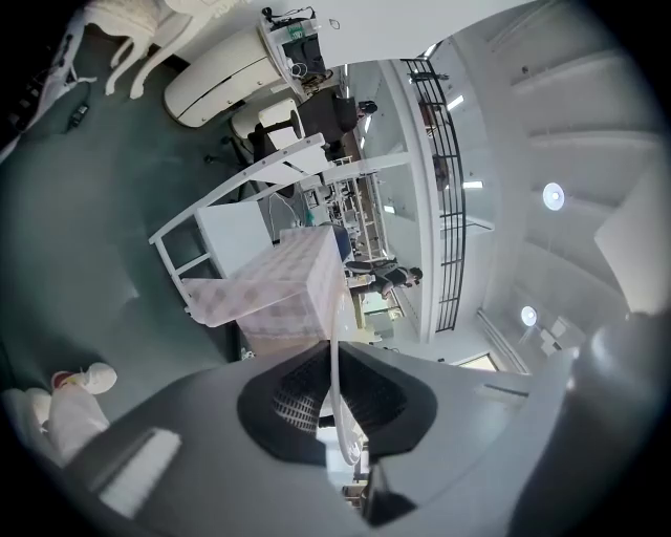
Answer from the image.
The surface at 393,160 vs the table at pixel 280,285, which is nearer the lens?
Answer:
The table at pixel 280,285.
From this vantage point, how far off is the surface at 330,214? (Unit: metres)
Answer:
~3.62 metres.
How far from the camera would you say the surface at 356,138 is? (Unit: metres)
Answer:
~4.01 metres.
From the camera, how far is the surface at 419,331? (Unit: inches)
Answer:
~174 inches.
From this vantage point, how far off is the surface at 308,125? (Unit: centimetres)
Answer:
~98 centimetres.
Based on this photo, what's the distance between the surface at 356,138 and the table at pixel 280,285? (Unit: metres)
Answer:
~5.36 metres.
